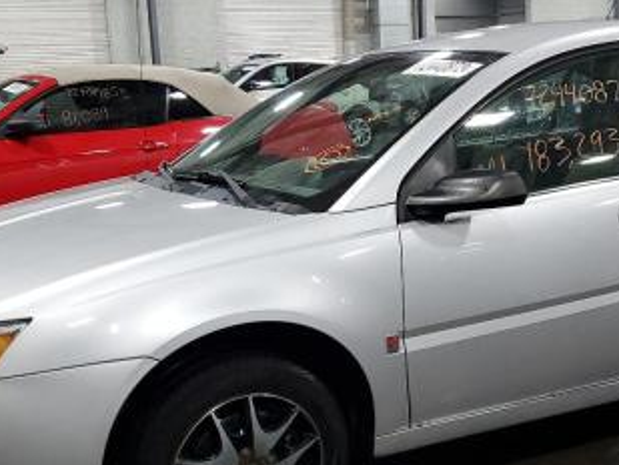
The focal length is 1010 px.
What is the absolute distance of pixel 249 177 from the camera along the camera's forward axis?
3.43 metres

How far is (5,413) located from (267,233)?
844 millimetres

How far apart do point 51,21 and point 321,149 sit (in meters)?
15.2

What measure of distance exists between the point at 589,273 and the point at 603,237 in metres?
0.13

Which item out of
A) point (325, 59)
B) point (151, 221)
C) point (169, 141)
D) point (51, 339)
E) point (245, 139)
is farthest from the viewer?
point (325, 59)

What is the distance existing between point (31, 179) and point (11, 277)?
3959 millimetres

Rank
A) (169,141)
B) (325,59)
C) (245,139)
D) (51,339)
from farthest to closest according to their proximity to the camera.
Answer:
(325,59) → (169,141) → (245,139) → (51,339)

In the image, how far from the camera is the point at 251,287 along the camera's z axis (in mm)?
2728

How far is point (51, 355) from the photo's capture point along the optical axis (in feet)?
8.37

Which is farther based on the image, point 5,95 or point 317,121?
point 5,95

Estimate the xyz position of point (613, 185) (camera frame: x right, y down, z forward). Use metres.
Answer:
(0.99, -0.16, 3.23)

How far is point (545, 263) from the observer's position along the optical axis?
10.1ft

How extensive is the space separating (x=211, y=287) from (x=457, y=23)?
24.3 m

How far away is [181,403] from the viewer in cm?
267

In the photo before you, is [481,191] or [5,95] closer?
[481,191]

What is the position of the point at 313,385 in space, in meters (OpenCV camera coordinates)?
(0.01, 0.43, 2.83)

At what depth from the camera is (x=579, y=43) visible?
3352 millimetres

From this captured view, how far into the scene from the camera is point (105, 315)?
2600 millimetres

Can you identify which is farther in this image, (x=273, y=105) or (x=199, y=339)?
(x=273, y=105)

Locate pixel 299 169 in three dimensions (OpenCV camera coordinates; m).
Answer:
(-0.03, -0.20, 3.29)

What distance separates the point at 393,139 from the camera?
122 inches

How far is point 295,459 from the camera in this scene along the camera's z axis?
2.84 metres

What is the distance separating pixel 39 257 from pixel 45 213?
1.86 ft
